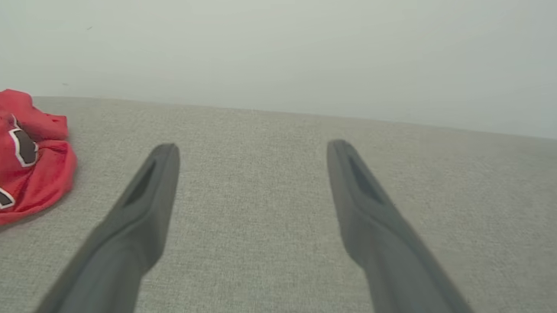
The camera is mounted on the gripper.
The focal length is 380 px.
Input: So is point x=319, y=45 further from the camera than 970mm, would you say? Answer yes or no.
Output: No
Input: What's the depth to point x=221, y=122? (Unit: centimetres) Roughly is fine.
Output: 46cm
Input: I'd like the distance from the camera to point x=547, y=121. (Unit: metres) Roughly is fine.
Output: 0.70m
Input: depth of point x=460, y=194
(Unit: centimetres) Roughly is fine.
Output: 36cm
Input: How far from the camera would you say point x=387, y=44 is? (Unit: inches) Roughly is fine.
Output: 25in
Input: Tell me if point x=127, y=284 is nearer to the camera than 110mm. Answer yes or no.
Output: Yes
